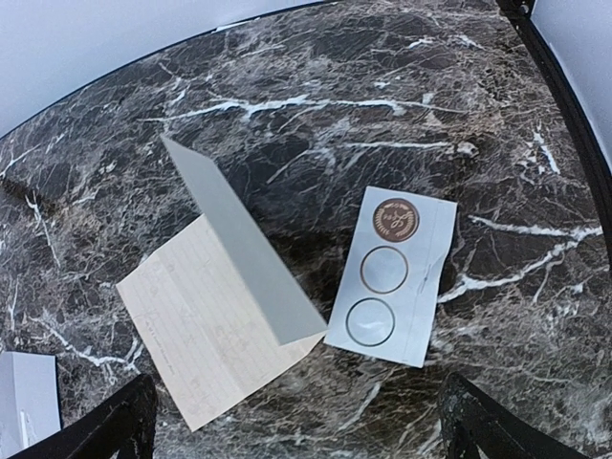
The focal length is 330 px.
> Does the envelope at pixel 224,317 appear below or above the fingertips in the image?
Above.
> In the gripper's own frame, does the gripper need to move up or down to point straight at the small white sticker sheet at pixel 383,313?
Down.
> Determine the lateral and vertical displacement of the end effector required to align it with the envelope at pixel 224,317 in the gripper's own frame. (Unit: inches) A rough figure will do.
2 inches left; 3 inches down.
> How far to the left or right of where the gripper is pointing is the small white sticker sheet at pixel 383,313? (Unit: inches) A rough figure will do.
2 inches right.
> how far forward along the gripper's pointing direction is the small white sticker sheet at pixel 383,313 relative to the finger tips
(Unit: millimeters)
99 millimeters.
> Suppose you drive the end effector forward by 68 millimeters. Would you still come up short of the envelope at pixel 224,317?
Yes.
